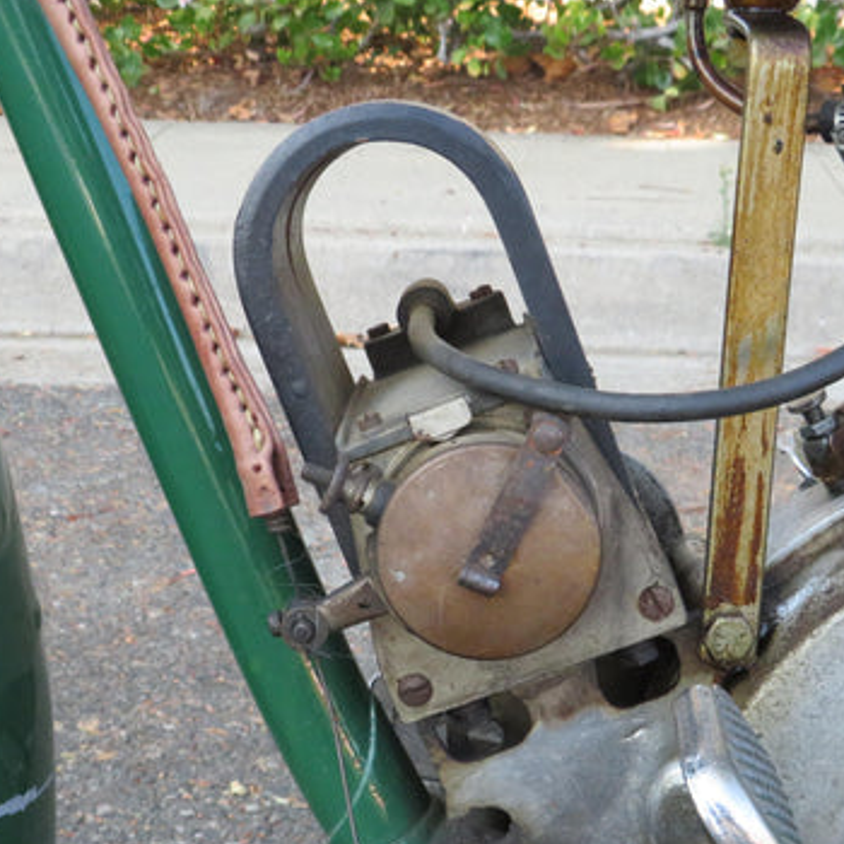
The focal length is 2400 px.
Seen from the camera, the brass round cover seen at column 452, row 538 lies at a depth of 27 in.
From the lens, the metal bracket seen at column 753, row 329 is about 27 in away.
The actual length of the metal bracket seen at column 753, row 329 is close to 7 in.
